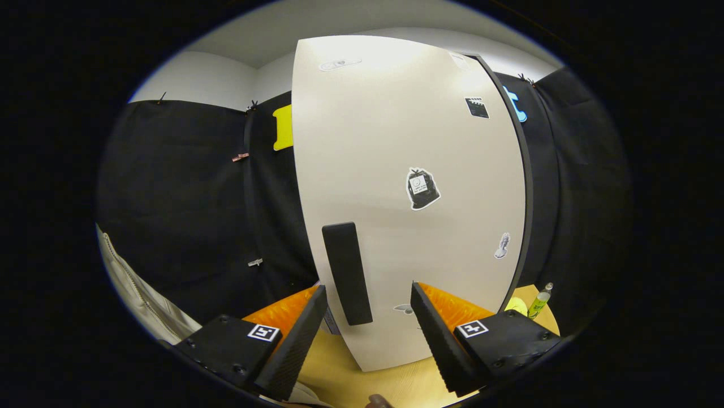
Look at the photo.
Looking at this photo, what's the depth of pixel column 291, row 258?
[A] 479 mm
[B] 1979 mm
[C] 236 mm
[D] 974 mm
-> [D] 974 mm
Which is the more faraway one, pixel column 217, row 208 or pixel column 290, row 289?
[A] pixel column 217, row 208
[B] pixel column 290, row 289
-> [B] pixel column 290, row 289
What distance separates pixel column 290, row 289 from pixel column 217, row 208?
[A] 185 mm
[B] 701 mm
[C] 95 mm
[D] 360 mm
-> [B] 701 mm
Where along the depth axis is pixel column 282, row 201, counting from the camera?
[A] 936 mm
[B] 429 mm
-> [A] 936 mm
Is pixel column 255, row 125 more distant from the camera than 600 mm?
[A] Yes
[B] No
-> [A] Yes
